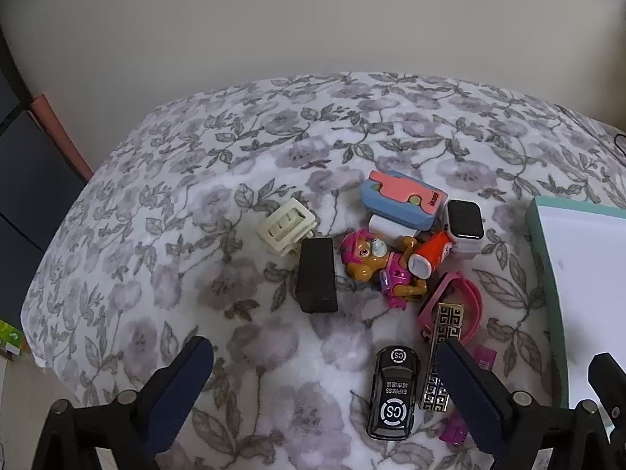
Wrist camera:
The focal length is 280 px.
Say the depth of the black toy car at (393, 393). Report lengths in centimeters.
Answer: 16.8 cm
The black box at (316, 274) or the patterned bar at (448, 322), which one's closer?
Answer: the patterned bar
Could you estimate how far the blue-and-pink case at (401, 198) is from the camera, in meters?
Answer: 0.226 m
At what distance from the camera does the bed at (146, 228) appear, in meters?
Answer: 0.339 m
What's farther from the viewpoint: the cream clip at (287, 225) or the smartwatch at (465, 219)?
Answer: the cream clip
